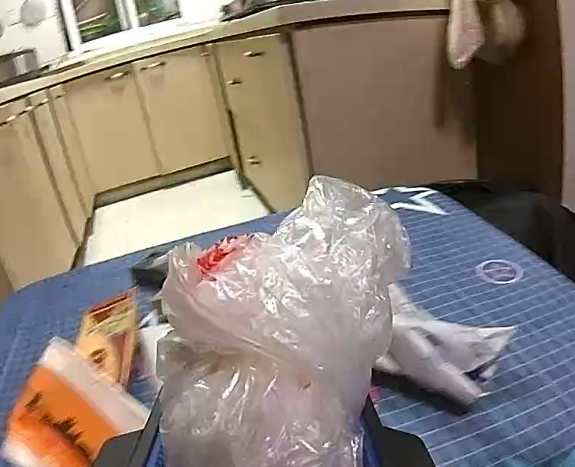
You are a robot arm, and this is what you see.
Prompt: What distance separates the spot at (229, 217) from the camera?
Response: Depth: 2.00 meters.

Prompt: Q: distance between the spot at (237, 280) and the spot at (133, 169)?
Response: Estimated: 2.57 meters.

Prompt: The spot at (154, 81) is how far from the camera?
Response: Roughly 2.32 meters from the viewpoint.

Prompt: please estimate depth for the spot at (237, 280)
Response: The depth is 0.10 meters.

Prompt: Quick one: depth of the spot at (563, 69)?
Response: 0.90 meters.

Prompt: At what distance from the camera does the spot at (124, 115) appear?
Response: I'd estimate 2.36 meters.

